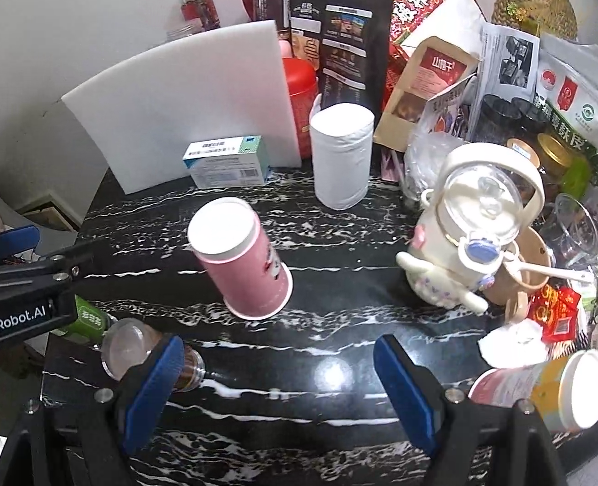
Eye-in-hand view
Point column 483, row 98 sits 308 mm from the camera.
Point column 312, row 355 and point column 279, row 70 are 334 mm apart.
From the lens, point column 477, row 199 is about 193 mm away.
